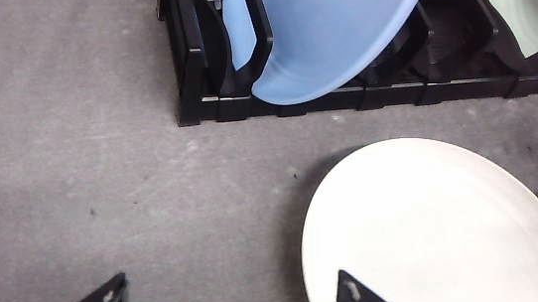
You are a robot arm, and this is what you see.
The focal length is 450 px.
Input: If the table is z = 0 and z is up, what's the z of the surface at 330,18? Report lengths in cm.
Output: 7.9cm.
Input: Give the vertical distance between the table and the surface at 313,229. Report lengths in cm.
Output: 2.1cm.
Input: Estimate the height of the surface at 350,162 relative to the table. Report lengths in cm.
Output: 2.3cm.
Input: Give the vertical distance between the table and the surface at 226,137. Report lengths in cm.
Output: 0.0cm.
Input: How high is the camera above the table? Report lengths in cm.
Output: 28.5cm.
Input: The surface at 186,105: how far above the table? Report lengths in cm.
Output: 2.1cm.
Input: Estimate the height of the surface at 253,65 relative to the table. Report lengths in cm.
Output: 4.7cm.
